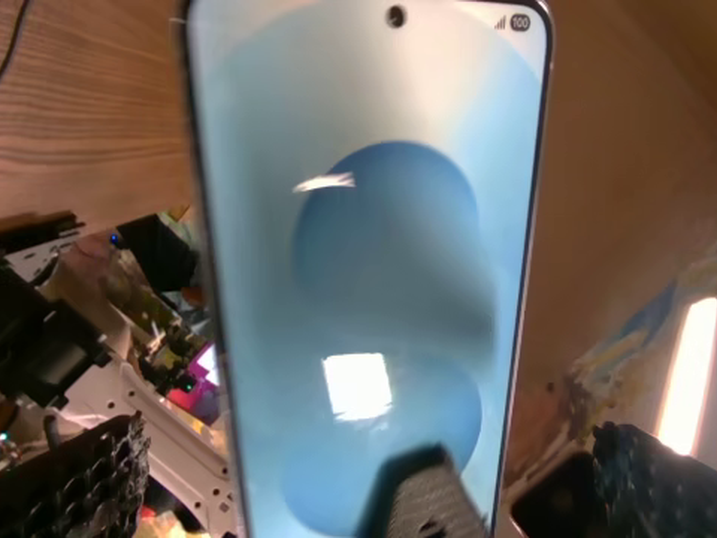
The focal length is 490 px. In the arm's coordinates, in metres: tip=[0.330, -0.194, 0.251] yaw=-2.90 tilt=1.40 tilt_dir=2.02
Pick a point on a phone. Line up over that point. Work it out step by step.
Phone: pixel (368, 256)
Going straight down, the gripper lands at: (297, 377)
Offset right in the picture: about 0.025 m
Offset up in the picture: about -0.005 m (measured in the arm's xy plane; from this camera angle, the point appears above the landing spot)
Picture right, in the arm's axes = (cos(yaw), sin(yaw)) = (cos(-2.90), sin(-2.90)) = (-0.971, -0.239)
Picture up, in the arm's axes = (-sin(yaw), cos(yaw)) = (0.239, -0.971)
Move = offset right * picture right + offset up * picture up = 0.025 * (-0.971, -0.239) + (-0.005) * (0.239, -0.971) = (-0.025, -0.001) m
Goal = tip + move = (0.330, -0.194) + (-0.025, -0.001) = (0.305, -0.195) m
Distance to move = sqrt((-0.025)^2 + (-0.001)^2) = 0.025 m
Lined up already (within 0.02 m)? 0.025 >= 0.02, so no
